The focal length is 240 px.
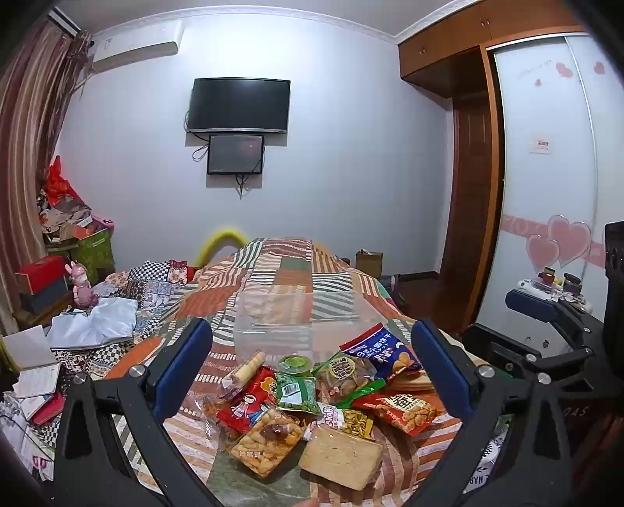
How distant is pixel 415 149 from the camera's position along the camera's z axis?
77.56 inches

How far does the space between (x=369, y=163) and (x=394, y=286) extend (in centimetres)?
102.5

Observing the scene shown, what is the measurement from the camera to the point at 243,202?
5.548 feet

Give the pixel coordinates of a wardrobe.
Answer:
(546, 175)

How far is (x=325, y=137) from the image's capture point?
172.2 cm

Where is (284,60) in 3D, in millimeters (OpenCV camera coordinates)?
(-220, -1506, 1441)

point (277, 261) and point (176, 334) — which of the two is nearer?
point (176, 334)

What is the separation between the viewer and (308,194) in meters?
1.815

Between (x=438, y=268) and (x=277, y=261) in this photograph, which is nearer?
(x=277, y=261)

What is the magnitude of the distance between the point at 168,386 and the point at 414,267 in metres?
2.538

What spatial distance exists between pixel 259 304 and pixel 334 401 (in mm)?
322

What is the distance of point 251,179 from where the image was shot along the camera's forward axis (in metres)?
1.661

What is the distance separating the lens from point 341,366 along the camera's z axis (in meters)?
0.304

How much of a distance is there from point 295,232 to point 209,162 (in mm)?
850

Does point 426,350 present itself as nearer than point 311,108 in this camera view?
Yes

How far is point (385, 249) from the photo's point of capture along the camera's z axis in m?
2.162

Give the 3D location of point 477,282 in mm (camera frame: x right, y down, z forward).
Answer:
(1045, 197, 1248)

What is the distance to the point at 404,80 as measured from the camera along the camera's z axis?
174.8 centimetres

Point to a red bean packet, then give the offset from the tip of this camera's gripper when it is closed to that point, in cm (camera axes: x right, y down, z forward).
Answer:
(406, 412), offset (10.7, 14.8, 8.2)

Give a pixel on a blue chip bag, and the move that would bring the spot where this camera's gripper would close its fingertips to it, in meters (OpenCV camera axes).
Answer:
(384, 349), offset (0.104, 0.106, 0.184)

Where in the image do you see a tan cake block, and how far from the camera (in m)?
(341, 456), 0.166 m

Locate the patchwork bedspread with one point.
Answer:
[296, 273]

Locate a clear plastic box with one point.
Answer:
[296, 312]
